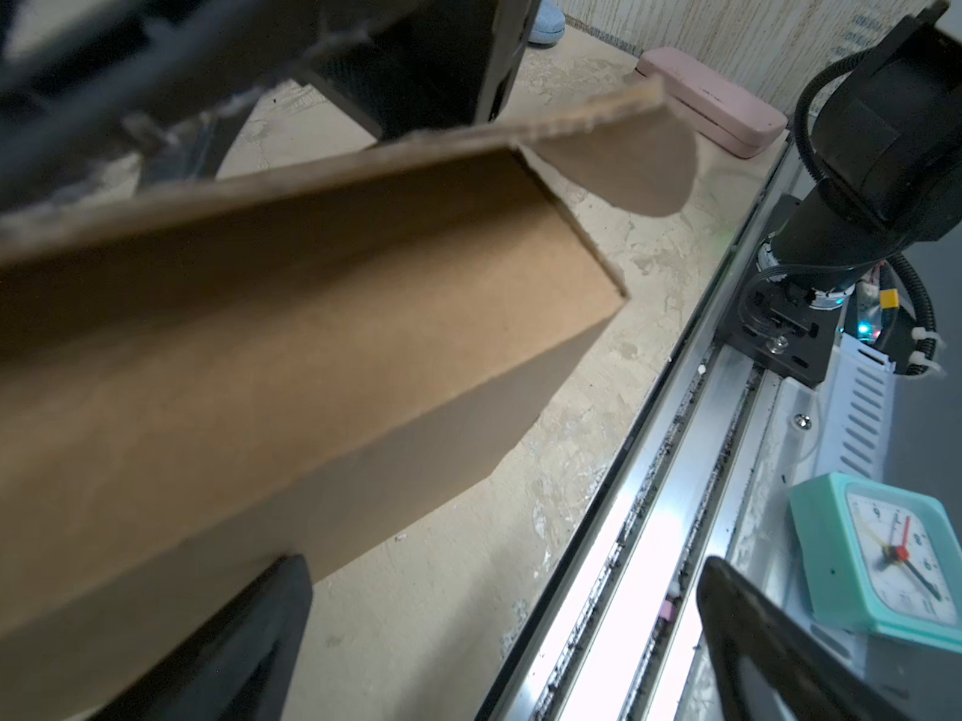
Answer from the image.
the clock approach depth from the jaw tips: 6 cm
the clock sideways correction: 18 cm to the right
